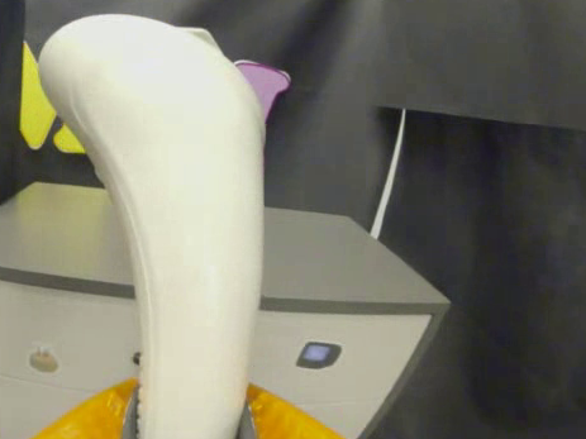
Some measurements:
Comparing the point at (391, 133) with the grey low cabinet @ (311, 266), the object at greater depth is the point at (391, 133).
Looking through the camera, the point at (179, 434) is about 3.9 inches away.
Measured from the camera, the point at (377, 74) is 36.3 inches away.
The point at (399, 186) appears at a camera distance of 39.9 inches.
The distance separating the grey low cabinet @ (311, 266) and the point at (377, 74) is roughly 25.6 inches.
